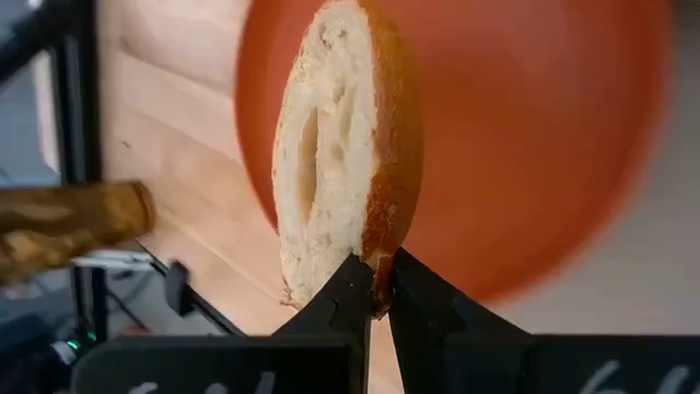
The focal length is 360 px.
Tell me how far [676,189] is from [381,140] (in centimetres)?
12.3

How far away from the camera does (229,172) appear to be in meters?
0.280

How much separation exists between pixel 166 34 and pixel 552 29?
0.291 m

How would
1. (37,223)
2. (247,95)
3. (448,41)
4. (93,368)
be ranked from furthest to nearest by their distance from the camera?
(37,223), (247,95), (448,41), (93,368)

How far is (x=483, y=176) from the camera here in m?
0.156

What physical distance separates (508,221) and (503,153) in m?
0.029

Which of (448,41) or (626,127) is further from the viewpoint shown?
(448,41)

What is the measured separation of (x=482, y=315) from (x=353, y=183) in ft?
0.148

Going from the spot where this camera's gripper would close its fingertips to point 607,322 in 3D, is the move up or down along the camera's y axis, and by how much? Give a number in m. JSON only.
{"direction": "down", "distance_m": 0.034}

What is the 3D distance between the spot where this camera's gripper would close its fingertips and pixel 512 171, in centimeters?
7.7

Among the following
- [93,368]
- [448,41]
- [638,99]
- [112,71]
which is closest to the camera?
[93,368]

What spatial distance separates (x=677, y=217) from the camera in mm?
131

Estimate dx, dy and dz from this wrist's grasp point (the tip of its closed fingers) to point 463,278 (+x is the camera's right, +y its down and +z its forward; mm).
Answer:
(42, 18, 51)

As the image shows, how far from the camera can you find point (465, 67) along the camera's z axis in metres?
0.155

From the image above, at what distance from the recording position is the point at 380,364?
0.228 metres

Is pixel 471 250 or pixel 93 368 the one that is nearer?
pixel 93 368

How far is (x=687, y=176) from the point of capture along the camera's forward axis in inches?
5.00

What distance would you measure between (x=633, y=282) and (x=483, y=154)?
3.10 inches

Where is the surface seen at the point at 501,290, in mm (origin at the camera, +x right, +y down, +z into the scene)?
(63, 37, 144)

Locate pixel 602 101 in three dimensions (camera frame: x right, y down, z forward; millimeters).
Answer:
(90, -34, 123)

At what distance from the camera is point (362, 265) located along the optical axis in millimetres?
89

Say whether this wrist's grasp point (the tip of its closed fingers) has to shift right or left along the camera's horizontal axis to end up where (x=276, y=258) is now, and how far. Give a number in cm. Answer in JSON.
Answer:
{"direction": "left", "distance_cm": 6.4}

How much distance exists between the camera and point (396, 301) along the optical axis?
9.1cm

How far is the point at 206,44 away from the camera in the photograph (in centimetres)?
26.7

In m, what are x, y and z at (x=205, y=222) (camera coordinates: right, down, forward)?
(-0.126, 0.021, 0.313)

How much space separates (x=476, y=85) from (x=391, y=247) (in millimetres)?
98

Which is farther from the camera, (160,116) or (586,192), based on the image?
(160,116)
